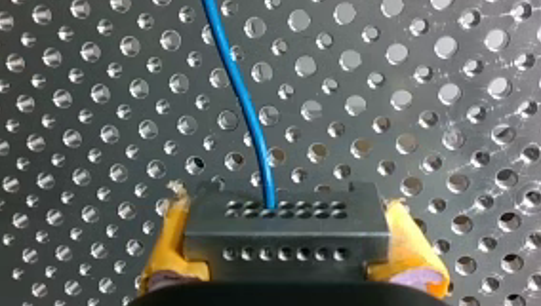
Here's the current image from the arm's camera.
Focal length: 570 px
<question>What's the distance from my viewpoint to the surface at [46, 210] (m)? Roughly is fine. Return JSON.</question>
<answer>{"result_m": 0.30}</answer>
<question>How far does the surface at [79, 187] lie from the point of view of this shot (m)? Roughly is fine. Return JSON.</question>
<answer>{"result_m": 0.29}</answer>
<question>Let me know whether the surface at [79, 211] is farther from the camera than 0.7 metres. Return JSON.</question>
<answer>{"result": false}</answer>
<question>From where this photo was taken, how far away is the surface at [532, 42] (m)? Roughly is fine. Return JSON.</question>
<answer>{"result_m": 0.23}</answer>
<question>The surface at [90, 50]: less than 0.11 metres from camera? Return JSON.</question>
<answer>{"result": false}</answer>
<question>At what distance from the camera does the surface at [498, 303] appear (m)? Roughly is fine. Return JSON.</question>
<answer>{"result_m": 0.27}</answer>
<question>Can you estimate how far the surface at [532, 42] is from the surface at [79, 187] (m)? Roughly is fine. Return JSON.</question>
<answer>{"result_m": 0.22}</answer>
